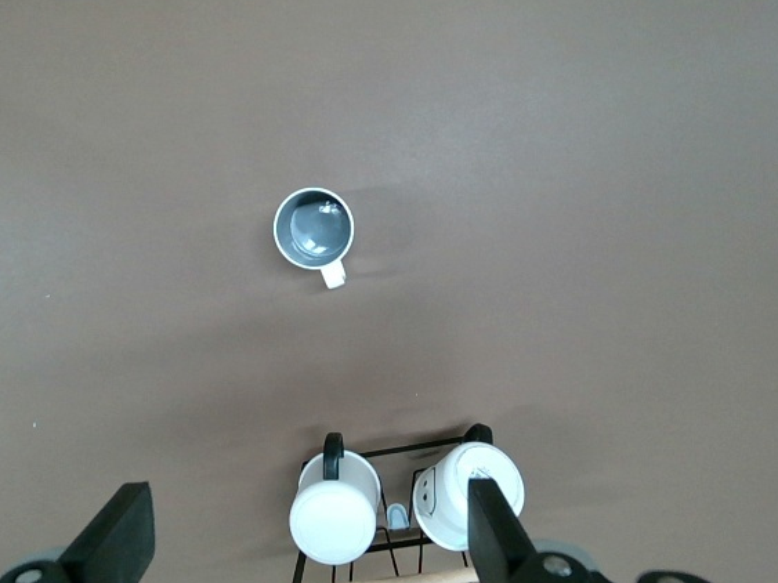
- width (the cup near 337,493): 8cm
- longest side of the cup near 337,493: 11cm
